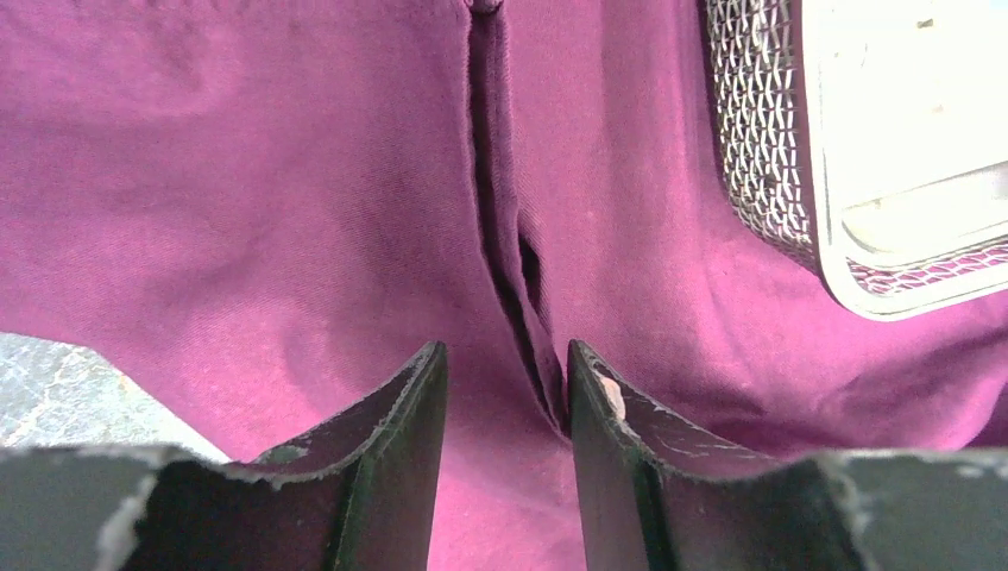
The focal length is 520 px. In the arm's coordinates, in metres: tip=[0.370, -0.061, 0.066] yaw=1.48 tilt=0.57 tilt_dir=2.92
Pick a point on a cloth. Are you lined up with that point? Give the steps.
Cloth: pixel (323, 183)
Spot straight below the gripper: (497, 306)
Offset right in the picture ≈ -0.058 m
Offset up in the picture ≈ 0.043 m
Picture right, in the arm's axes = (cos(yaw), sin(yaw)) = (cos(1.48), sin(1.48)) = (0.091, 0.996)
Picture up, in the arm's axes = (-sin(yaw), cos(yaw)) = (-0.996, 0.091)
Move = offset right × picture right + offset up × picture up = -0.058 × (0.091, 0.996) + 0.043 × (-0.996, 0.091) = (-0.048, -0.054) m
New position = tip + move = (0.370, -0.061) + (-0.048, -0.054) = (0.322, -0.115) m
Length of the move = √((-0.048)² + (-0.054)²) = 0.072 m
Lined up (within 0.02 m)? 0.072 ≥ 0.02, so no
